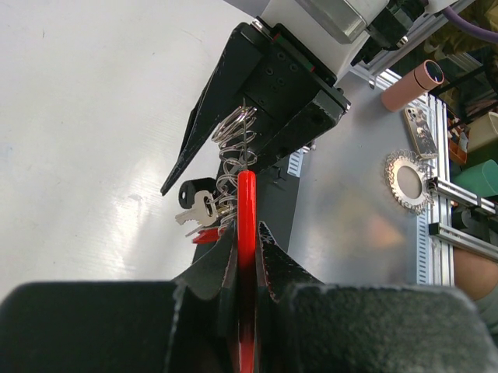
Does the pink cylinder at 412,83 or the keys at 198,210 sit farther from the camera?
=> pink cylinder
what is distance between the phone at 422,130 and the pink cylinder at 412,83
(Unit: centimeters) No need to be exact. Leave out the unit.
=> 16
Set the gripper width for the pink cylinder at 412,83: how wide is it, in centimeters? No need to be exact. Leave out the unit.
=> 6
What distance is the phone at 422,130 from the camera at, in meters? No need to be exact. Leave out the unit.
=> 0.83
